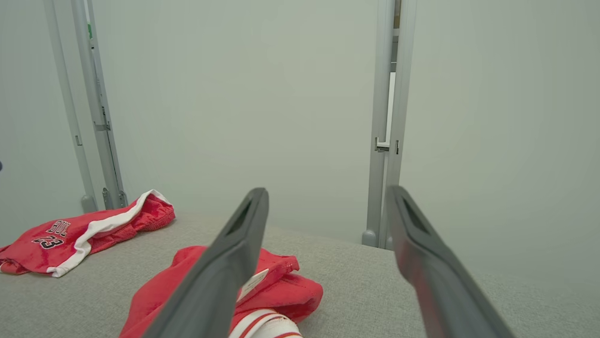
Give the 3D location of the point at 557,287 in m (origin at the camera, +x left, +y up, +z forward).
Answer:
(-0.365, -0.168, 0.385)

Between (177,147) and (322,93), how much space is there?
1.847ft

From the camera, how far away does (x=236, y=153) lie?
0.940 m

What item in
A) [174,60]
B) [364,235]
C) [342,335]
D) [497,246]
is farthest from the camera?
[174,60]

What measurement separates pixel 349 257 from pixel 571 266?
0.559 metres

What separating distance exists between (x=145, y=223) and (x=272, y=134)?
0.430 metres

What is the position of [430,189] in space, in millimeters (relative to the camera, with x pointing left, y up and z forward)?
(-324, -50, 710)

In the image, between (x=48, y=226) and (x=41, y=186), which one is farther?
(x=41, y=186)

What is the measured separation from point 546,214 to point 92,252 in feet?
2.930

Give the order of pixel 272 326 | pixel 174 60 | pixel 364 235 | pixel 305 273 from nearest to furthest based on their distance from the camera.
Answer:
1. pixel 272 326
2. pixel 305 273
3. pixel 364 235
4. pixel 174 60

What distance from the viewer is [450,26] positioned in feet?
2.006

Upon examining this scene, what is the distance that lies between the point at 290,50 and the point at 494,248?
2.334 feet

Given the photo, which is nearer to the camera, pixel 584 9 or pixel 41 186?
pixel 584 9

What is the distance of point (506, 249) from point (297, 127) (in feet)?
1.995

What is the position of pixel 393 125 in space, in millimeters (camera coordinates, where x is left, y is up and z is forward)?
(-231, 107, 714)

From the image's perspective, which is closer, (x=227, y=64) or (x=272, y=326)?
(x=272, y=326)

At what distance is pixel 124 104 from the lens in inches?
42.82

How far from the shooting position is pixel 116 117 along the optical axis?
3.698 ft

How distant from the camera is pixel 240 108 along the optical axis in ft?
2.931

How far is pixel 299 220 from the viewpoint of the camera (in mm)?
908

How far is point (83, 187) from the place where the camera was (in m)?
1.103

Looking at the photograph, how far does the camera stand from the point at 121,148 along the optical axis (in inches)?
45.57

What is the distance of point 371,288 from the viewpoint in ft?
1.245
